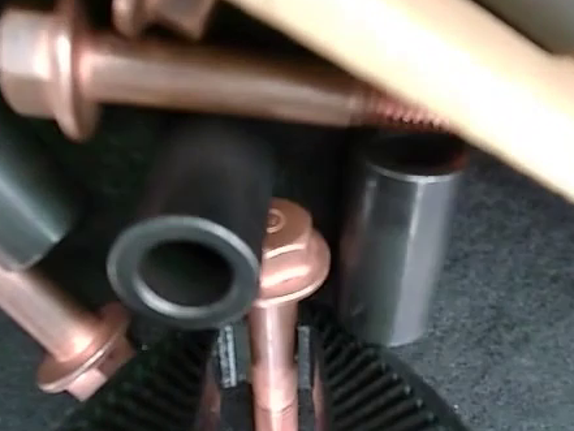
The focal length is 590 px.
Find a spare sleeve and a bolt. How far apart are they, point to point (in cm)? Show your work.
Spare sleeve: pixel (401, 253), depth ≈ 9.9 cm
Bolt: pixel (289, 261), depth ≈ 10.0 cm
Gap in the image plane ≈ 1.9 cm
Depth gap = 10.0 - 9.9 = 0.1 cm
Straight-line distance = sqrt(gap in the image plane^2 + depth gap^2) = sqrt(1.9^2 + 0.1^2) = 1.9 cm
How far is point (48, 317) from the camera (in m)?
0.120
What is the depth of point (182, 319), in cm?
9.3
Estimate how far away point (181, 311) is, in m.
0.093
